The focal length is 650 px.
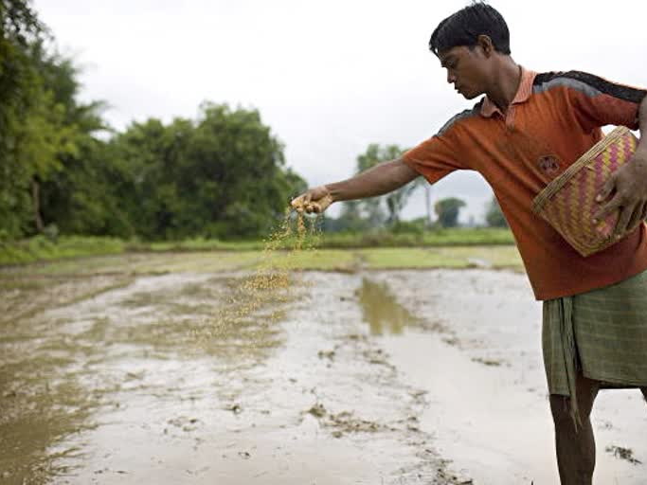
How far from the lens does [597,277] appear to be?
73.0 inches

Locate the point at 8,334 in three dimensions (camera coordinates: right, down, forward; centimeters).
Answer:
(-334, 98, 685)

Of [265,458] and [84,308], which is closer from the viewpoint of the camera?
[265,458]

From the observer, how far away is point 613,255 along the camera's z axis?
184 cm

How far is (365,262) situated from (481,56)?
58.1 feet

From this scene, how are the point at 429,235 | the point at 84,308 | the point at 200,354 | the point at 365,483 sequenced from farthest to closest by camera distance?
the point at 429,235 > the point at 84,308 > the point at 200,354 > the point at 365,483

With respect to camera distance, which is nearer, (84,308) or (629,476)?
(629,476)

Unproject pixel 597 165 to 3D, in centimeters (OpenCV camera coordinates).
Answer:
(73, -21, 175)

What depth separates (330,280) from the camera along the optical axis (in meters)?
13.7

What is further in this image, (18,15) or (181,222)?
(181,222)

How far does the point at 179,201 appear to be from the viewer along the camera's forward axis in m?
42.0

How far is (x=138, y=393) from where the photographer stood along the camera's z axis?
4.17 metres

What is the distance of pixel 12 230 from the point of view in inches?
885

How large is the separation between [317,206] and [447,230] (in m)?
40.7

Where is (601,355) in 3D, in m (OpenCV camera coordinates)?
(0.80, 0.33, 1.88)

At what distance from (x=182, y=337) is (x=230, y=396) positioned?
99.8 inches

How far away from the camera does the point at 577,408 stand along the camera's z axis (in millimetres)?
1949

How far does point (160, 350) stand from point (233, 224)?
118 ft

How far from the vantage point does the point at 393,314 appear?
324 inches

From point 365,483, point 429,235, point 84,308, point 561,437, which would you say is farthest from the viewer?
point 429,235

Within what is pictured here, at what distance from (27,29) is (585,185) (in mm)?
9978

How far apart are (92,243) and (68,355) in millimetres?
24755

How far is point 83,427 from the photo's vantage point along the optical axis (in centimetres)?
343
